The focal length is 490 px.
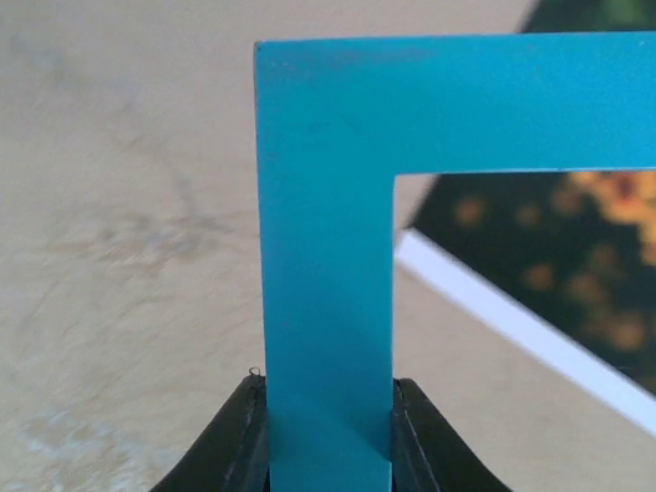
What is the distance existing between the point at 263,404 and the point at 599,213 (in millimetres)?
244

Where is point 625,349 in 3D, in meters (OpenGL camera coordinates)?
(0.157, -0.055, -0.258)

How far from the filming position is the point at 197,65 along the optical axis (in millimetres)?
214

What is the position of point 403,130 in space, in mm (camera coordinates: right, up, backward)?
(11, 17, -71)

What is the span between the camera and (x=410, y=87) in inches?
2.74

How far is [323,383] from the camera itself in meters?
0.076

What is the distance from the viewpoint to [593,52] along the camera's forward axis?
0.068 meters

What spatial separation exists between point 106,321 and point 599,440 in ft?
0.804

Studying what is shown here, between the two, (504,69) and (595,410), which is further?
(595,410)

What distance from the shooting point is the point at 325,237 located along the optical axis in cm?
7.4

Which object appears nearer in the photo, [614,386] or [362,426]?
[362,426]

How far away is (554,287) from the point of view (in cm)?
25.0

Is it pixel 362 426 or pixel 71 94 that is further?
pixel 71 94

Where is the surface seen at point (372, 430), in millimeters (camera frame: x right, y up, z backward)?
(7, -27, -71)

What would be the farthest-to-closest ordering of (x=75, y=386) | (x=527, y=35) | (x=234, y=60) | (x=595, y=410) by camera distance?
(x=595, y=410) → (x=234, y=60) → (x=75, y=386) → (x=527, y=35)

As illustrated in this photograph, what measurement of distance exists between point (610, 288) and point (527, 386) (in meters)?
0.072

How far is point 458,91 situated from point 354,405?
0.050m

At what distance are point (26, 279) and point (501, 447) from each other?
22.5 centimetres

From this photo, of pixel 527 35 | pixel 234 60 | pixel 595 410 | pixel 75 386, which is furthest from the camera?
pixel 595 410

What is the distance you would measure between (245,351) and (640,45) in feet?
0.591

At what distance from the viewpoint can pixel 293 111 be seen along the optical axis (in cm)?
7.0

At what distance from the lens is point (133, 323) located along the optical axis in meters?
0.201

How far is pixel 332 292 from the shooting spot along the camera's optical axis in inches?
2.95
